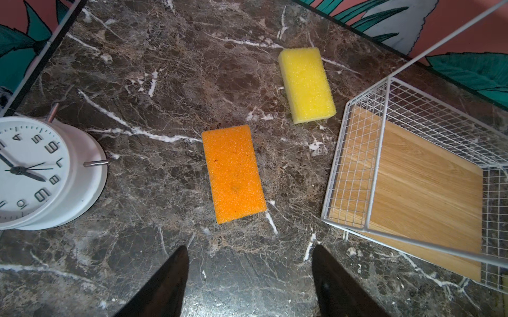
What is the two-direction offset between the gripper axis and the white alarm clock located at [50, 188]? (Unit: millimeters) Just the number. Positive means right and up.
-199, -21
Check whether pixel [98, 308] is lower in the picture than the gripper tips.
yes
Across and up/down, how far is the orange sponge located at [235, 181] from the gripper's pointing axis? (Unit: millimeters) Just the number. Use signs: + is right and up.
-19, -51
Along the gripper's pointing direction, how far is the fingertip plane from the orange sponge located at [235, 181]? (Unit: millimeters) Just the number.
136
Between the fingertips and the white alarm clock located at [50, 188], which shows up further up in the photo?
the white alarm clock located at [50, 188]
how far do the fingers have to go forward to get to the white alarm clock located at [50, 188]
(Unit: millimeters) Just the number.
81
